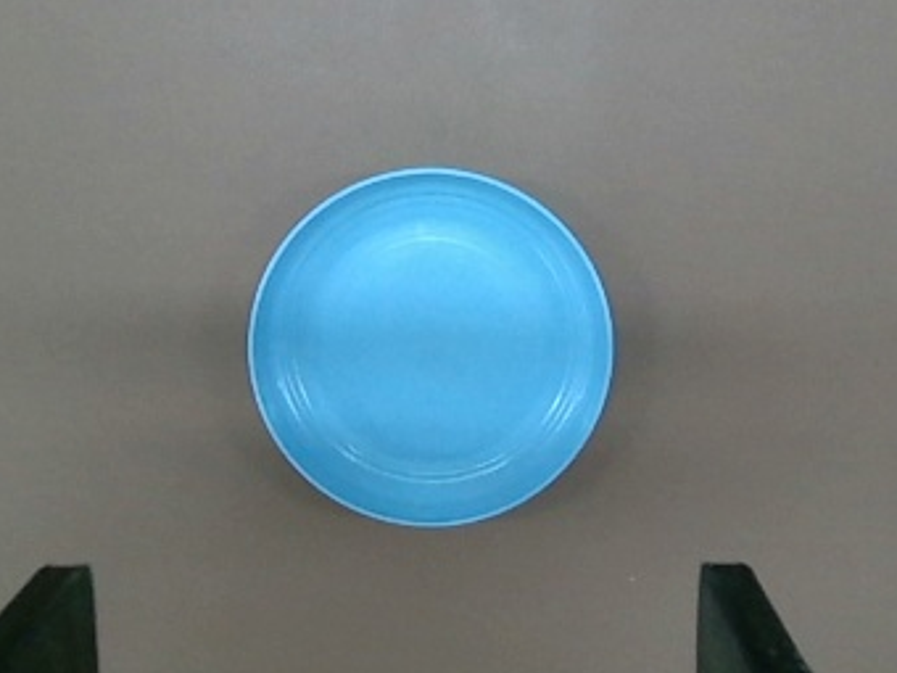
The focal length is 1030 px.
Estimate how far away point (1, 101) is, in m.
0.564
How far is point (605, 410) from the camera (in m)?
0.583
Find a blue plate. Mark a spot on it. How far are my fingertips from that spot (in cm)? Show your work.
Where the fingertips would meet: pixel (400, 585), depth ≈ 16.4 cm
Blue plate: pixel (431, 347), depth ≈ 57.3 cm
Ahead = object depth - fingertip depth = 57.3 - 16.4 = 40.9 cm
Right of the fingertips ≈ -0.8 cm
Down from the fingertips ≈ 2.0 cm
Total distance = √(ahead² + right² + down²) = √(40.9² + (-0.8)² + 2.0²) = 41.0 cm
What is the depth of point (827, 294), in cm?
58.0
